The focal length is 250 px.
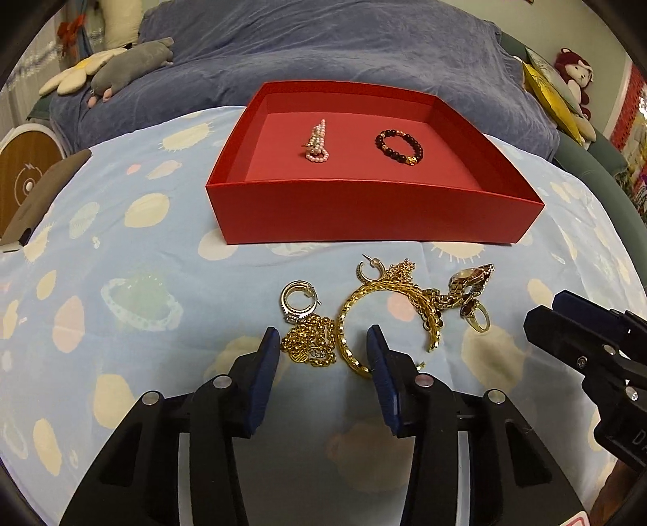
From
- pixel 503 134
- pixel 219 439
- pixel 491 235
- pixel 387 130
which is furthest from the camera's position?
pixel 503 134

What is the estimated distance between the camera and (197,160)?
21.6cm

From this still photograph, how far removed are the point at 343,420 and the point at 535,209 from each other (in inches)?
7.76

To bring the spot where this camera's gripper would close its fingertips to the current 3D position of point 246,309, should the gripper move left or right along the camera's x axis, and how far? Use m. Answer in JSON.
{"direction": "left", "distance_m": 0.043}

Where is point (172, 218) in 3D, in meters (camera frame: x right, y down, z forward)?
(-0.121, -0.043, 0.169)

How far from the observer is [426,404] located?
0.065 m

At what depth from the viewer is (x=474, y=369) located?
119 millimetres

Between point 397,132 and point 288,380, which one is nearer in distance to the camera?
point 288,380

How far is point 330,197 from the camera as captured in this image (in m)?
0.131

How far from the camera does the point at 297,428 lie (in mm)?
100

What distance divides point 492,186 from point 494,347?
16.3cm

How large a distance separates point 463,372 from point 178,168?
0.294 m

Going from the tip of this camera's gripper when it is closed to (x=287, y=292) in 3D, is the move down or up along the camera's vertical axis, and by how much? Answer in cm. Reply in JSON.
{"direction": "up", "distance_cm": 2.3}

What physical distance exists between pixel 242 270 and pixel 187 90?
798 mm

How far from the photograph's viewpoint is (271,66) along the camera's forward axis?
0.559 m

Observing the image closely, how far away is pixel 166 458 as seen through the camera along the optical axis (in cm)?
4.8

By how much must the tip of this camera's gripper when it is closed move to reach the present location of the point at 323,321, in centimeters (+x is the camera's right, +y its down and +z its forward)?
(-0.1, -0.8, 0.1)

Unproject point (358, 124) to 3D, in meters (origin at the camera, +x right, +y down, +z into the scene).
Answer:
(0.042, -0.187, 0.275)

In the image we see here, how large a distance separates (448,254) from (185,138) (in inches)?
12.35

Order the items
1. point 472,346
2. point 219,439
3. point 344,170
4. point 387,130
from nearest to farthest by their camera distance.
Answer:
point 219,439 → point 472,346 → point 344,170 → point 387,130

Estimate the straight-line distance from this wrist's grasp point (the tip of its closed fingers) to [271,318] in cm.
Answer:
3.1

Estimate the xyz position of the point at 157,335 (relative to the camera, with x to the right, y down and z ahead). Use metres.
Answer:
(-0.096, 0.036, 0.118)

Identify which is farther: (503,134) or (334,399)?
(503,134)

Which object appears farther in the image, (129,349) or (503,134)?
(503,134)

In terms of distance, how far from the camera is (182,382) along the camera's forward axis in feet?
0.346

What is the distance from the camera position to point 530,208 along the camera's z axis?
0.137m

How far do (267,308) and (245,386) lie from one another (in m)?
0.062
